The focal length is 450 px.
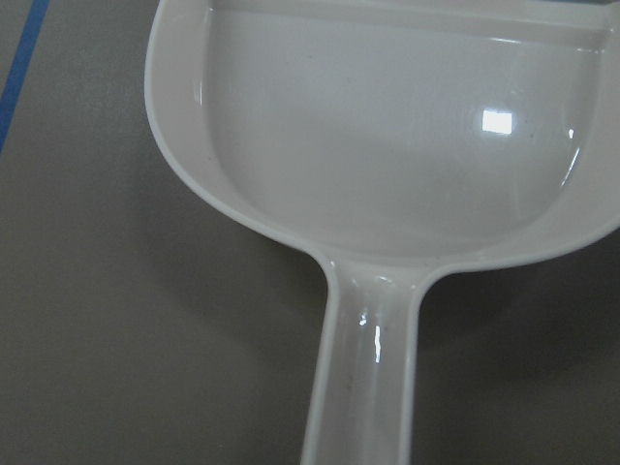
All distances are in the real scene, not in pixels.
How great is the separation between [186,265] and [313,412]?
0.368ft

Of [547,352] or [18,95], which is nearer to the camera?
[547,352]

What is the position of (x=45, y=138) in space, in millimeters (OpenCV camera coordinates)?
(-144, -53, 243)

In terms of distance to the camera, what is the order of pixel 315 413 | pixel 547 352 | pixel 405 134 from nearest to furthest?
pixel 315 413 → pixel 547 352 → pixel 405 134

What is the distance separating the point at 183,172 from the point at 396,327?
96 mm

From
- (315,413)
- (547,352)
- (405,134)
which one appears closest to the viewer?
(315,413)

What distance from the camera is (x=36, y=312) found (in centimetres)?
22.4

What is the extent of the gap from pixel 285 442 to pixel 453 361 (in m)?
0.086

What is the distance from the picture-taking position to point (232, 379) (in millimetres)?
212

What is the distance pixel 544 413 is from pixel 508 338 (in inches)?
1.40

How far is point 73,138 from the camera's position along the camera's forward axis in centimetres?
24.2

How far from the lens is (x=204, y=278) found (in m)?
0.223

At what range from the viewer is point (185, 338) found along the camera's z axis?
0.217 metres

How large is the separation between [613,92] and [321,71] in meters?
0.151

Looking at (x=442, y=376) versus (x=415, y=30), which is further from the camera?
(x=415, y=30)

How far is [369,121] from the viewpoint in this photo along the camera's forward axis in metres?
0.233

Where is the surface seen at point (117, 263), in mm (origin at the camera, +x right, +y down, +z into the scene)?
(-97, 14, 227)

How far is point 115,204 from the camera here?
0.233 m

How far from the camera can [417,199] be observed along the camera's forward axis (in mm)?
224

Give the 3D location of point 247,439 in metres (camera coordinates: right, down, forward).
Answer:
(-0.029, 0.094, 0.207)

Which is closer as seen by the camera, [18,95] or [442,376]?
[442,376]

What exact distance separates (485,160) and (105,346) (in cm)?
20.9

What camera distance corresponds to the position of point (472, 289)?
0.703 ft
